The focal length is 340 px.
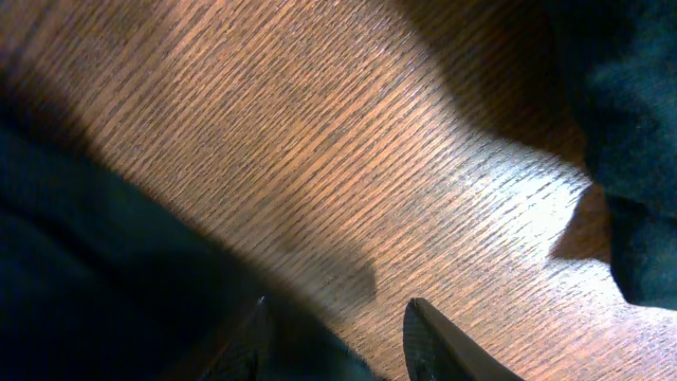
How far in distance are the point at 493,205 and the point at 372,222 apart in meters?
0.036

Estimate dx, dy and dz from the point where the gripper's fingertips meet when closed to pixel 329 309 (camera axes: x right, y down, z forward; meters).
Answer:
(-0.002, 0.005, 0.018)

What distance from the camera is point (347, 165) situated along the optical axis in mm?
101

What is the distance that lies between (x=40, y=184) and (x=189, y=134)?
5.1 cm

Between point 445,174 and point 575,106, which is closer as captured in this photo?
point 575,106

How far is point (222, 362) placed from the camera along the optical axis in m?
0.063

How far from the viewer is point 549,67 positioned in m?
0.092

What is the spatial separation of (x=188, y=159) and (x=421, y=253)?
7.6 cm

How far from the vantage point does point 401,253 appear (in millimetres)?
107

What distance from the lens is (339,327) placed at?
0.115m

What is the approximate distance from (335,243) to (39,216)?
0.094 meters

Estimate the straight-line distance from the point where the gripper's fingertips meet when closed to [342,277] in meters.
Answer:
0.017

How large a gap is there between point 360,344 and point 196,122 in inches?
3.49

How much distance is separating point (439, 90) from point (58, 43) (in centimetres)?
10.6

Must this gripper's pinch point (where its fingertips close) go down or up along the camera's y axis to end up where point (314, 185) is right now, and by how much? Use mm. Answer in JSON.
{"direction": "up", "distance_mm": 36}

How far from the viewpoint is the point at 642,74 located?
0.060 m

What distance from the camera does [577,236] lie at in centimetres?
10.4

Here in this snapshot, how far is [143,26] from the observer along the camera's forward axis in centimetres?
9.2

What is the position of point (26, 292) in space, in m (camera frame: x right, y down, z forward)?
(-0.102, 0.034, 0.113)

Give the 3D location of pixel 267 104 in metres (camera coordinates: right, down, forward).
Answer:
(-0.019, -0.024, 0.097)

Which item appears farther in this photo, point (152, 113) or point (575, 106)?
point (152, 113)

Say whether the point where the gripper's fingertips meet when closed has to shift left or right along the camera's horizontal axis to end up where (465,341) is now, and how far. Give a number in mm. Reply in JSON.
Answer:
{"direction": "right", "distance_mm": 26}

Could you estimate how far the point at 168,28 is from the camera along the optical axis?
3.63 inches

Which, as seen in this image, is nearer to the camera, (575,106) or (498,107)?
(575,106)

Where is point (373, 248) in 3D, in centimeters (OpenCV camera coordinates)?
(1.2, 1.8, 10.7)
